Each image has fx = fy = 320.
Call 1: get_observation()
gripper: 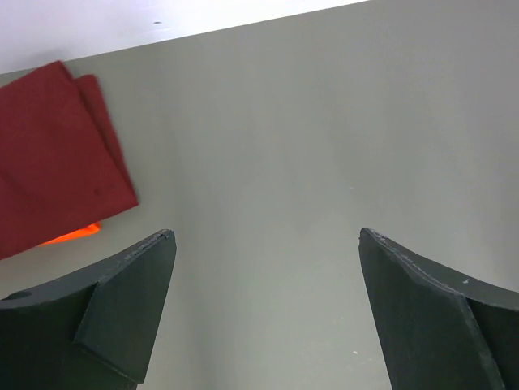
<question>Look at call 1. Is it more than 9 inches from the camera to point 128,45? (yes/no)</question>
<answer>yes</answer>
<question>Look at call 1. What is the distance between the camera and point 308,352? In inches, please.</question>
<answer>15.8</answer>
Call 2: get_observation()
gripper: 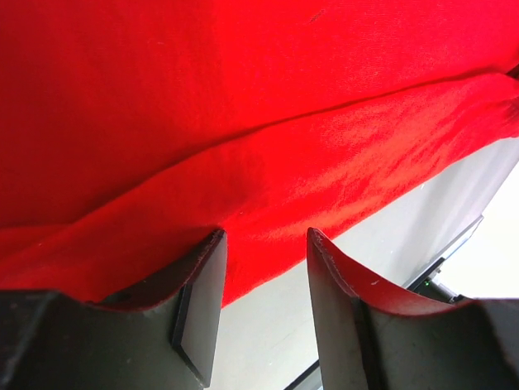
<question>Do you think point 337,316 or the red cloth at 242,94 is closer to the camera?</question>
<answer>point 337,316</answer>
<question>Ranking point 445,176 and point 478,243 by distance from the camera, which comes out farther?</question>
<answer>point 478,243</answer>
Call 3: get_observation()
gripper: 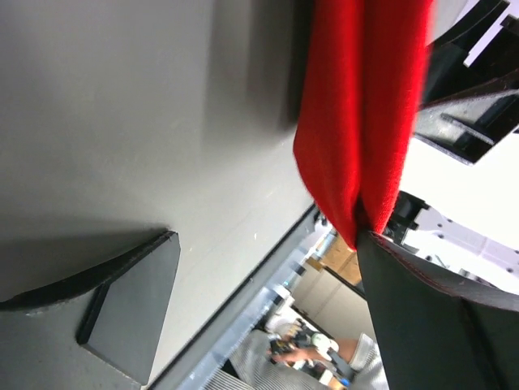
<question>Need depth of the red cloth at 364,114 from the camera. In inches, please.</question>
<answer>5.1</answer>
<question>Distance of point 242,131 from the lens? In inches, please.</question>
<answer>5.7</answer>
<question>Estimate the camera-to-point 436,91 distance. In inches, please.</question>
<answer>11.4</answer>
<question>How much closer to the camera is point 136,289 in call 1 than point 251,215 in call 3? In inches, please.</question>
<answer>5.7</answer>
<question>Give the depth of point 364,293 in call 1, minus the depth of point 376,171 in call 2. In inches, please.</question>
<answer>7.7</answer>
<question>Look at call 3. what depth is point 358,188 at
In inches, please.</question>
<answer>5.6</answer>
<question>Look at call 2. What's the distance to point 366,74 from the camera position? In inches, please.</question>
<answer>6.1</answer>
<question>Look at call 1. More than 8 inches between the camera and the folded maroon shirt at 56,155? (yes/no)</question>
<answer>yes</answer>
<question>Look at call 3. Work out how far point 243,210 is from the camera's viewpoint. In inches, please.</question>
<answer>8.9</answer>
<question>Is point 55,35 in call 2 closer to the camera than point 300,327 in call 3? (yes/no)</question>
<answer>yes</answer>
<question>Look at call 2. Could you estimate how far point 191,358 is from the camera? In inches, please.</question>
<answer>3.3</answer>
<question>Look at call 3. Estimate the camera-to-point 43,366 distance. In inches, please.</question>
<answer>2.5</answer>
